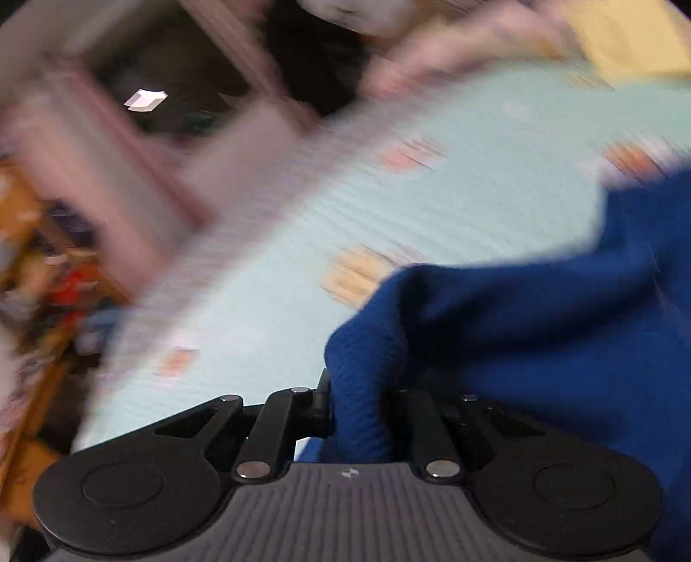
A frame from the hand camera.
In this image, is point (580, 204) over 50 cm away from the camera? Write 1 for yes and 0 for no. 0
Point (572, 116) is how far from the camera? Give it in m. Roughly 0.339 m from the viewpoint.
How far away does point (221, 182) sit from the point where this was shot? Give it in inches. I'd estimate 80.4 in.
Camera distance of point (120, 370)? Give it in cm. Its depth is about 80.0 cm.
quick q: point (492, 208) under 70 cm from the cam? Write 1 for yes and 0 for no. 1
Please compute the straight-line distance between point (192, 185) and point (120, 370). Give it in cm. That's roughly 155.5 cm.
